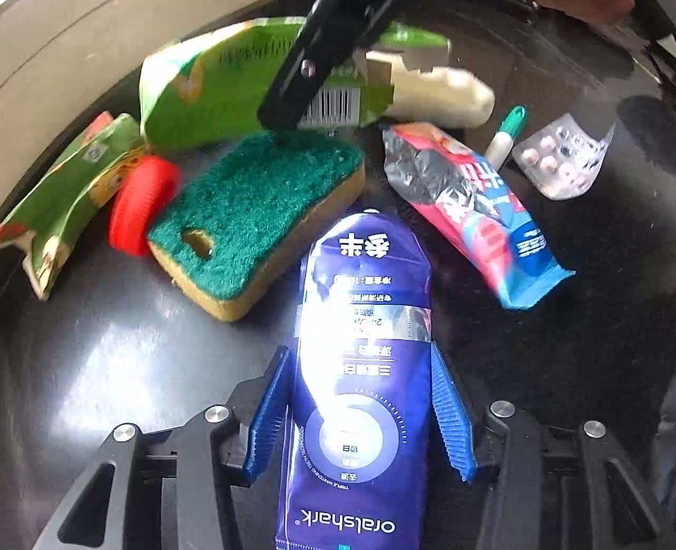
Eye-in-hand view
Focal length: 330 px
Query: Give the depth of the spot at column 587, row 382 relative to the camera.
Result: 123 millimetres.
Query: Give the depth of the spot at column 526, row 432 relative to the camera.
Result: 64 millimetres.
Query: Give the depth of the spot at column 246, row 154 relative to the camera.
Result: 149 millimetres.
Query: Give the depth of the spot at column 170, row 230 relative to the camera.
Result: 133 millimetres.
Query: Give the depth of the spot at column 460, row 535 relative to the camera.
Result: 99 millimetres.
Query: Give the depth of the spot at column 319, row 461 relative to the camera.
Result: 96 millimetres.
